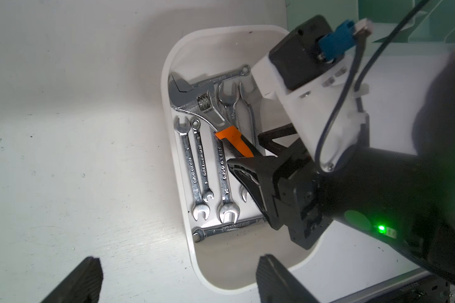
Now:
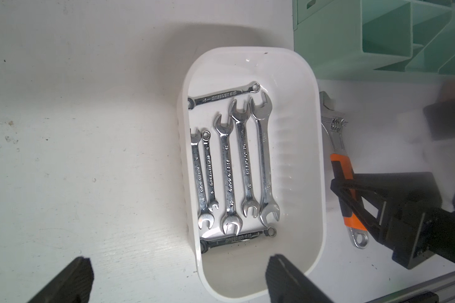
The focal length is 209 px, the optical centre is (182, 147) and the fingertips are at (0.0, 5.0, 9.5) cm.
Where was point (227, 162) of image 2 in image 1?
[220, 149]
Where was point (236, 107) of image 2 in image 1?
[224, 92]
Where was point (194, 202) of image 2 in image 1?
[185, 195]
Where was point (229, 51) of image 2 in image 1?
[209, 33]
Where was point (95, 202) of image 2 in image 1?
[86, 198]
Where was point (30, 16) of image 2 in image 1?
[4, 9]
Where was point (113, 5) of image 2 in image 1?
out of view
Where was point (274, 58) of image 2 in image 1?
[261, 36]
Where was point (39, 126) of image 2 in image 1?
[22, 123]
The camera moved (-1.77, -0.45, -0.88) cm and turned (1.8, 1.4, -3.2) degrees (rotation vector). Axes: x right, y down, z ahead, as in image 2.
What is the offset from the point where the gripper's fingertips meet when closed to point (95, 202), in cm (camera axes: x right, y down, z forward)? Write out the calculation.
In image 1: (86, 198)
Lens distortion: small
Corrected for the turn = (86, 198) rotated by (-1.8, -1.4, 3.2) degrees = (76, 200)
Shift in x = 76 - 95 = -19 px
Pixels from centre = 76 - 182 = -106 px
Depth = (focal length * move right - pixels from centre * move ahead) / shift = (209 * (-1.77) - (-106) * (-0.88)) / (-19) = (-369.93 - 93.28) / (-19) = -463.21 / (-19) = 24.4 cm
Right of the camera ~ -10.1 cm
Down from the camera ~ 6.0 cm
From the fingertips = (right, down, depth) - fingertips = (-10.1, 6.0, 24.4) - (0.0, 5.0, 9.5) = (-10.1, 1.0, 14.9) cm
Would the fingertips close on that exact spot? no
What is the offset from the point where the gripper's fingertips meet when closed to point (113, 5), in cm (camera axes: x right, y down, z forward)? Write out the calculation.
In image 1: out of view, so can't triangulate
Depth ~ 23.7 cm
Right of the camera ~ -7.8 cm
Down from the camera ~ -15.2 cm
From the fingertips = (right, down, depth) - fingertips = (-7.8, -15.2, 23.7) - (0.0, 5.0, 9.5) = (-7.8, -20.2, 14.2) cm
Would the fingertips close on that exact spot? no
